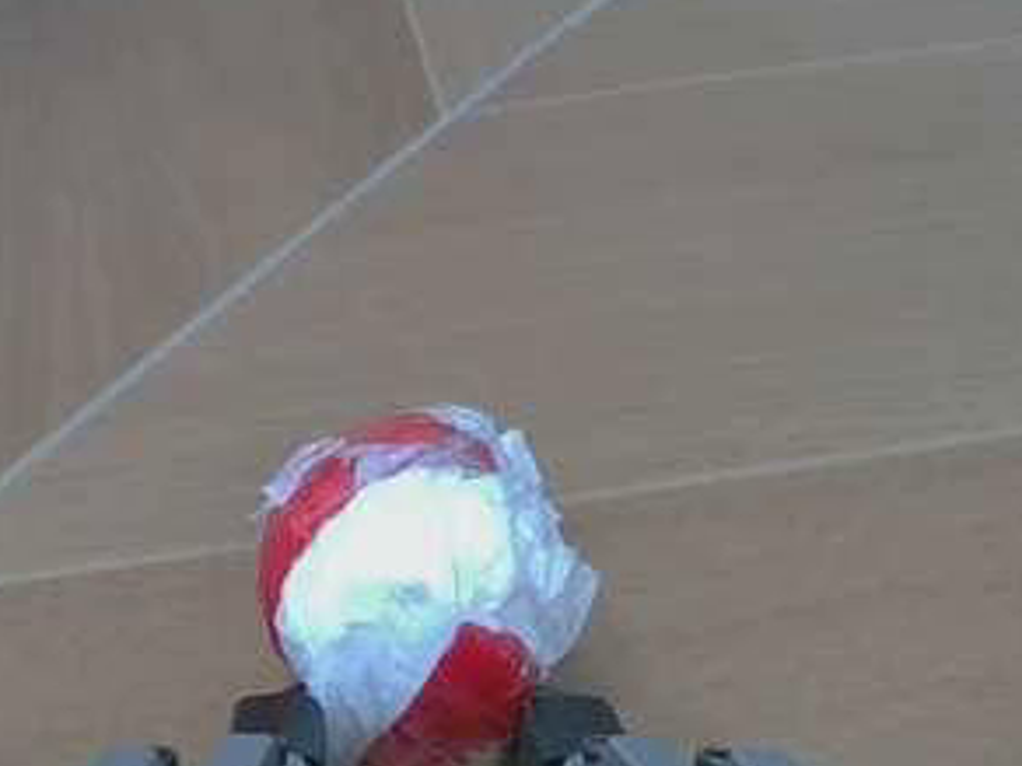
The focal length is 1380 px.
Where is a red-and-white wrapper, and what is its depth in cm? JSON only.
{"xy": [421, 578], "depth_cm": 19.1}
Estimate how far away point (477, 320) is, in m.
0.308
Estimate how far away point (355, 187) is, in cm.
34.8
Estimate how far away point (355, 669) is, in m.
0.191
